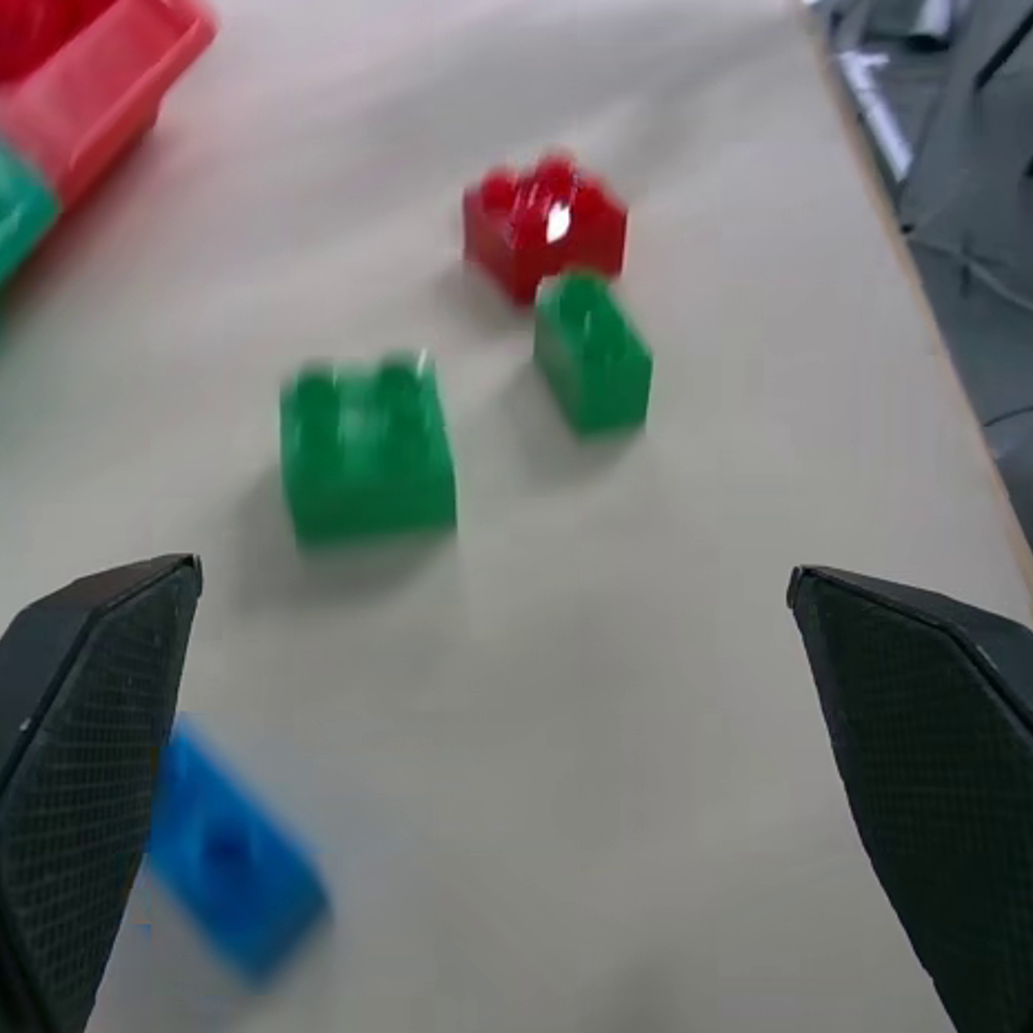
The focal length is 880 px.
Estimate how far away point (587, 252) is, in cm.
22.3
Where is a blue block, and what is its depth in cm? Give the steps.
Pixel: (232, 854)
Edge pixels: (176, 895), (265, 808)
Apparent size = √((265 - 176)² + (895 - 808)²) = 124 px
Physical size ≈ 1.5 cm
Depth = focal length · physical size / apparent size = 880 · 1.5 / 124 = 10.6 cm
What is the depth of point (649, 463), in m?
0.18
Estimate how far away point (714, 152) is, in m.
0.27
